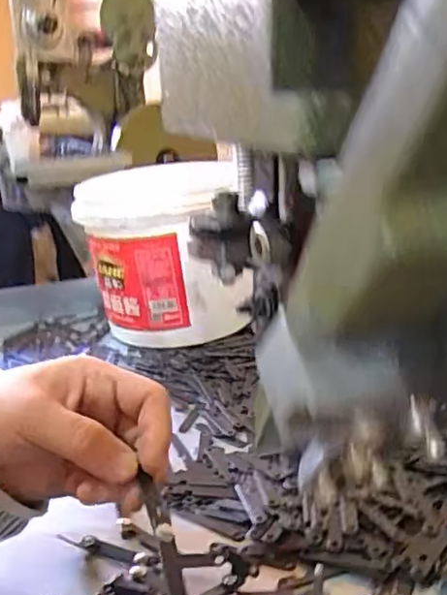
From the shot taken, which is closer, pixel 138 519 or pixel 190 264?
pixel 138 519

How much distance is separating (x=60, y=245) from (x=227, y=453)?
238.3 cm

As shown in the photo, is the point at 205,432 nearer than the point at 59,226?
Yes

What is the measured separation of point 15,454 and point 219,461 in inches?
7.06

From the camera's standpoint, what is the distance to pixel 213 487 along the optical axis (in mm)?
416

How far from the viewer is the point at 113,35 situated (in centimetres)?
243.0

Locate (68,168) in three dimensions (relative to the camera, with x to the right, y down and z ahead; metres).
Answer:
(-0.507, -0.414, 2.190)

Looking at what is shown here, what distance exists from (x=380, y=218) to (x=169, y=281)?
0.54m

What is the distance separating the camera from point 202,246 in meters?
0.22

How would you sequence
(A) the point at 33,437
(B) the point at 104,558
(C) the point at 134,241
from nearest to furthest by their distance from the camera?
(A) the point at 33,437
(B) the point at 104,558
(C) the point at 134,241

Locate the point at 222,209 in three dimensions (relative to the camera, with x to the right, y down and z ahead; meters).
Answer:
(0.000, -0.028, 0.221)

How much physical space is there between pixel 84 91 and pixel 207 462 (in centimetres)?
234.2

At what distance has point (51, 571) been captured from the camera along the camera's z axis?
1.160 feet

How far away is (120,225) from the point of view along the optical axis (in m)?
0.61

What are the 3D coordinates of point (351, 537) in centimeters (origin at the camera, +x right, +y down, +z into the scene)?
(7.3, 13.7, 35.5)

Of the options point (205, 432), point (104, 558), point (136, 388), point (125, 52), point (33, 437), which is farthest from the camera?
point (125, 52)

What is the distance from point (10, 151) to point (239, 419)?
200.3 cm

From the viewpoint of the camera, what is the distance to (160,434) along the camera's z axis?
301 mm

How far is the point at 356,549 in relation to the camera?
0.35 metres

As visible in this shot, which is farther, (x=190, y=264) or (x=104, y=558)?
(x=190, y=264)

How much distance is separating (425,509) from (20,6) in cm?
242.6

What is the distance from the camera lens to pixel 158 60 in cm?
233.6

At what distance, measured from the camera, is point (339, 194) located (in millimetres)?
115
